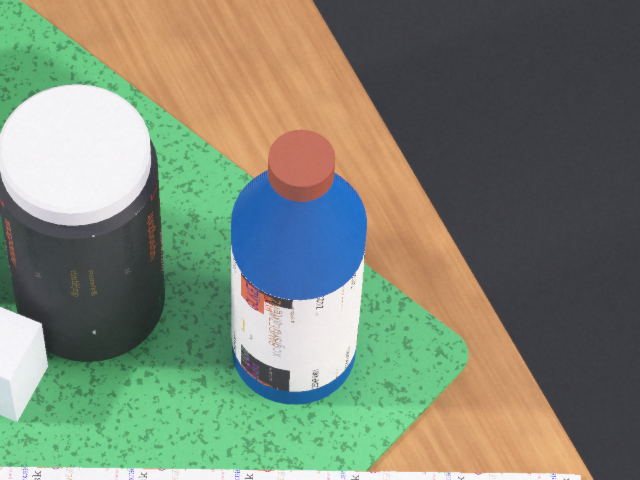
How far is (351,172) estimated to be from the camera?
1.30 m

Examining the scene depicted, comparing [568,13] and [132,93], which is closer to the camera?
[132,93]

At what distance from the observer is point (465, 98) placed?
2055 mm

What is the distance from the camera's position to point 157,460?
1.21 meters

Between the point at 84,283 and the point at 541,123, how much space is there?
0.94 m

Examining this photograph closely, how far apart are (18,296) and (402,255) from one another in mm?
205

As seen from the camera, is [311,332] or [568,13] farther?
[568,13]

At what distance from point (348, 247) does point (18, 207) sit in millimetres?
154

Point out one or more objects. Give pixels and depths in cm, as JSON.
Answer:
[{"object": "jar", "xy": [83, 221], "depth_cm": 111.9}]

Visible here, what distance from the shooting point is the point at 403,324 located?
125.7 centimetres

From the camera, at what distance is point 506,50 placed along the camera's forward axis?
208.1cm

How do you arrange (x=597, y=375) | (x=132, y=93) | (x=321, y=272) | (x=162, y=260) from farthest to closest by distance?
(x=597, y=375)
(x=132, y=93)
(x=162, y=260)
(x=321, y=272)

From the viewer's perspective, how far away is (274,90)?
4.364 feet

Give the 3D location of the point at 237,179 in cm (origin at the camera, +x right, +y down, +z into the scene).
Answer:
(-4.4, -3.2, 129.8)

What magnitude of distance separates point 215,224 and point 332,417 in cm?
12.7

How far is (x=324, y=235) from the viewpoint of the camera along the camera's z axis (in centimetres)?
111.1

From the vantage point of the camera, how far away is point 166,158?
1.30 meters

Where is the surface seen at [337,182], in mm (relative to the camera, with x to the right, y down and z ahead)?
(8, -26, 1116)
